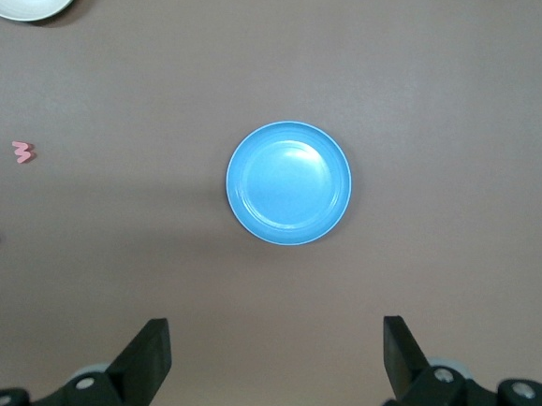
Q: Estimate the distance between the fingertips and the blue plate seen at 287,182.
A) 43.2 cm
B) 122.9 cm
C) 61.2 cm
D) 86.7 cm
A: A
